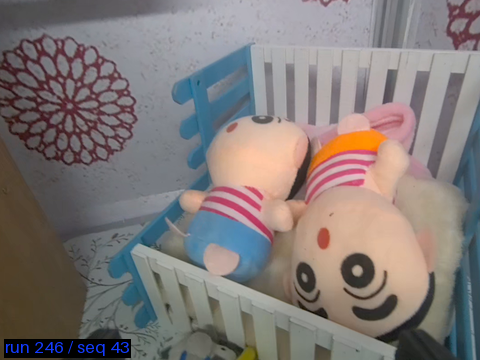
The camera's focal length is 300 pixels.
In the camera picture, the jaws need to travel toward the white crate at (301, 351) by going down.
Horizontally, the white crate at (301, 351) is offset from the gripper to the right.
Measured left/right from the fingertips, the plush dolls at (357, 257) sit 66 millimeters right.
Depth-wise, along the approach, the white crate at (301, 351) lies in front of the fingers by 89 millimeters.
